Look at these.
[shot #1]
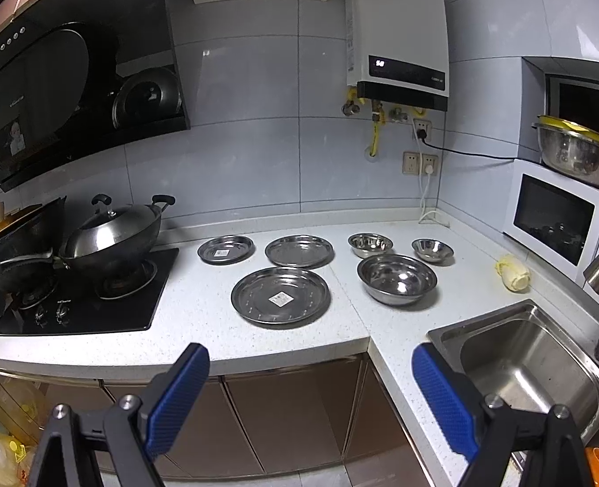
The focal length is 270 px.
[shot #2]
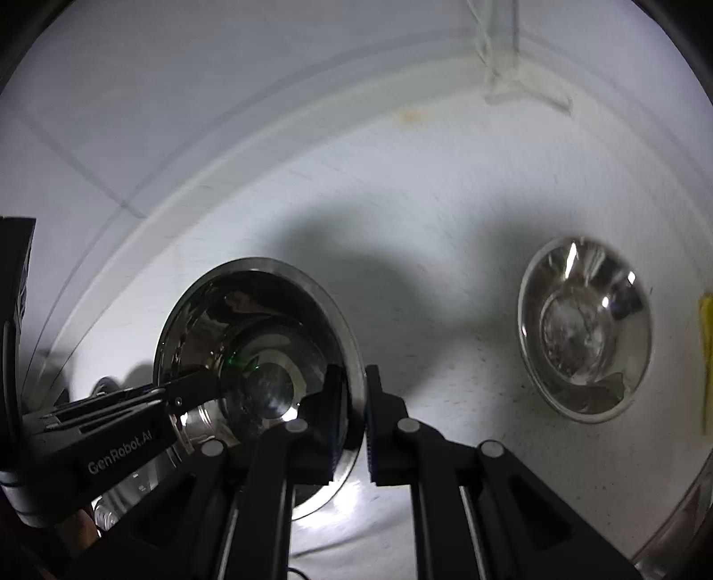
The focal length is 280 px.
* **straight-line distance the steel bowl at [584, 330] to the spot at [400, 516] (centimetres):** 18.0
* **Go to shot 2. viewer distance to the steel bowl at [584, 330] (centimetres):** 14.2
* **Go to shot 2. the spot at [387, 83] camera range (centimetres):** 24.2
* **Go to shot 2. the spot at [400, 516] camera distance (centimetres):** 13.7
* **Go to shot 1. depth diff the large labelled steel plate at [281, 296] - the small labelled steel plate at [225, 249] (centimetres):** -22.4
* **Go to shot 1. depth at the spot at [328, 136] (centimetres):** 87.9
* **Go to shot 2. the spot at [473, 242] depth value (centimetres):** 19.2
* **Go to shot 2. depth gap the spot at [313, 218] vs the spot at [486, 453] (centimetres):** 17.5
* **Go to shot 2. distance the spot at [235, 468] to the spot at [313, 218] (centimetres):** 21.2
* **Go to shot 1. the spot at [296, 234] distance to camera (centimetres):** 91.5
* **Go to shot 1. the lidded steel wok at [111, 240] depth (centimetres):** 52.2
